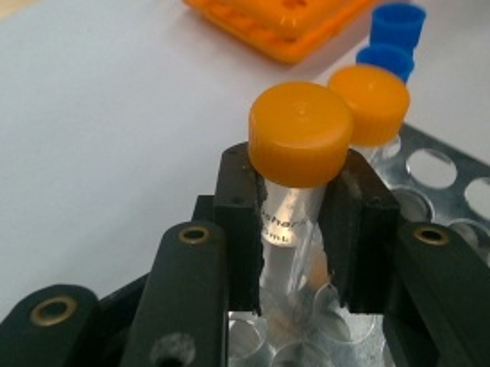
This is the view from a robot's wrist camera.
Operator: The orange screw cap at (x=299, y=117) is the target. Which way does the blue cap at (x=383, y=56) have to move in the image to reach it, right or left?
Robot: left
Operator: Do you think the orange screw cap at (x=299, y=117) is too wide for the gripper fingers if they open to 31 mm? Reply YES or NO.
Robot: NO
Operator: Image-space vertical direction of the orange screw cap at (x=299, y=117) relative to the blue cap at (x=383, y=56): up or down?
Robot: down
